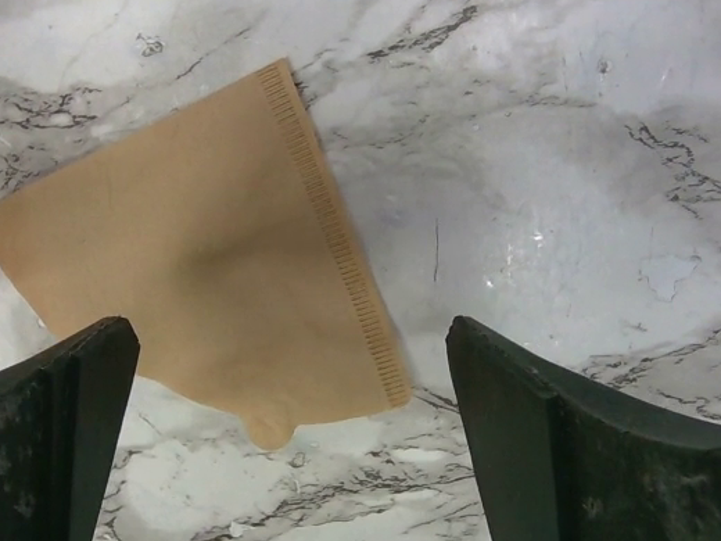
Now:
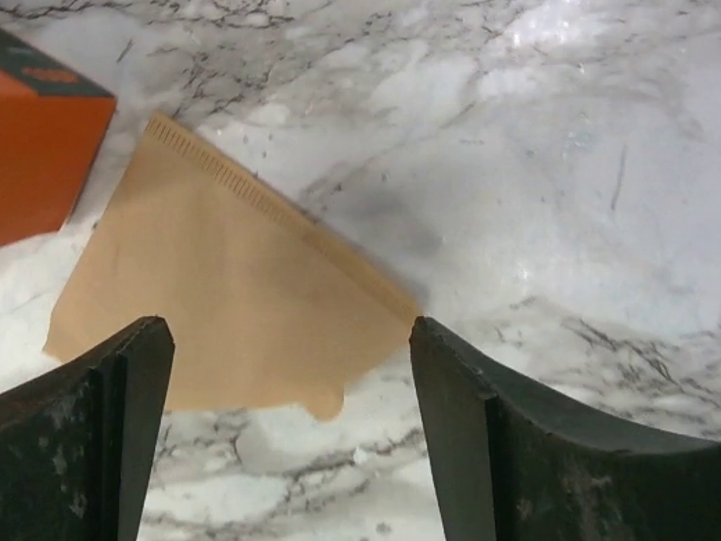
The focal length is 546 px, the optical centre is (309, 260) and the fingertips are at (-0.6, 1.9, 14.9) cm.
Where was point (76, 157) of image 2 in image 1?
out of view
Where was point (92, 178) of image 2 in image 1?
out of view
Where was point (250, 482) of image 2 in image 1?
out of view
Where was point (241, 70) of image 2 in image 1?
[55, 168]
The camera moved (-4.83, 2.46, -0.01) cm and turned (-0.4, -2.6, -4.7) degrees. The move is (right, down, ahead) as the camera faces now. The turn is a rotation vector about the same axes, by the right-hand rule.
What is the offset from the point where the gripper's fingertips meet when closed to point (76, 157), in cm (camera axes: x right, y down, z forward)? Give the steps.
In image 1: out of view, so can't triangulate
Estimated depth ~ 17.7 cm
Right of the camera = (x - centre x) * depth / focal length = (76 - 309) * 17.7 / 546 = -7.6 cm
Down from the camera = (y - centre y) * depth / focal length = (157 - 260) * 17.7 / 546 = -3.3 cm
From the fingertips = (right, down, depth) - fingertips = (-7.6, -3.3, 17.7) - (-0.6, 1.9, 14.9) = (-7.0, -5.2, 2.8) cm
Would closing now pinch that exact spot? no
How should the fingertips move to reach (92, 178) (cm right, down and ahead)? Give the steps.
In image 1: out of view, so can't triangulate
Estimated depth ~ 19.6 cm
Right of the camera = (x - centre x) * depth / focal length = (92 - 309) * 19.6 / 546 = -7.8 cm
Down from the camera = (y - centre y) * depth / focal length = (178 - 260) * 19.6 / 546 = -2.9 cm
From the fingertips = (right, down, depth) - fingertips = (-7.8, -2.9, 19.6) - (-0.6, 1.9, 14.9) = (-7.2, -4.8, 4.7) cm
Would closing now pinch that exact spot? no
